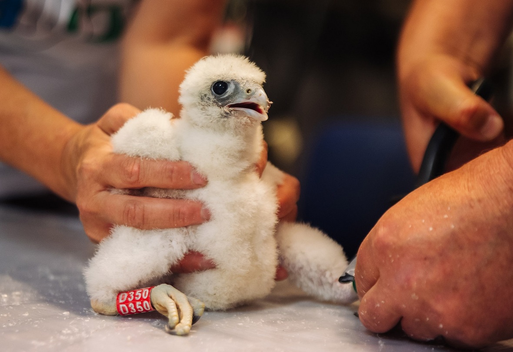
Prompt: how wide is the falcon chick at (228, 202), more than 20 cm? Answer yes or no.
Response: no

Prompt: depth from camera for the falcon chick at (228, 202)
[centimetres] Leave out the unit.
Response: 39.2

